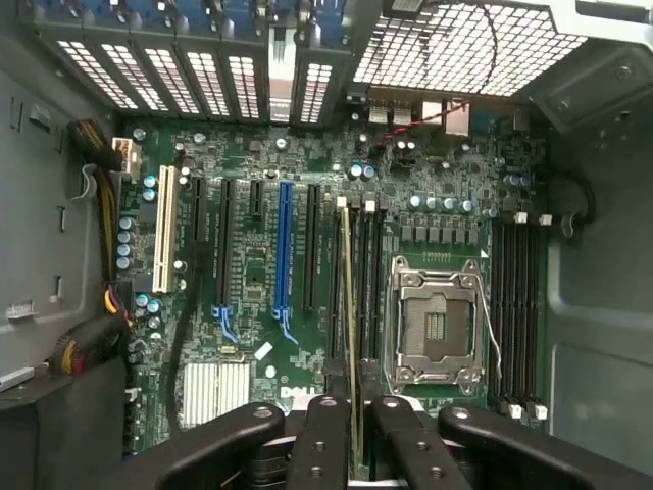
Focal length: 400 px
Pixel x=569, y=161 or pixel x=54, y=183: which one is farther away from the camera?
=> pixel x=569, y=161
From where this photo was taken, how far away is pixel x=469, y=369? Use centimetres. Number only.
=> 30.2
Estimate depth: pixel x=364, y=267. Use centimetres. Number only.
=> 29.8
the depth at pixel x=206, y=468? Use centimetres. Number only.
=> 8.4
How far does pixel x=394, y=286 lie from the point of view of this shot? Use centimetres. Number only.
=> 30.0
Determine the distance from pixel x=394, y=286 to pixel x=469, y=369. Use centimetres. Number only.
=> 8.5
how far away is pixel x=446, y=277 from the camera in this shot
Use centimetres. Number only.
=> 30.3
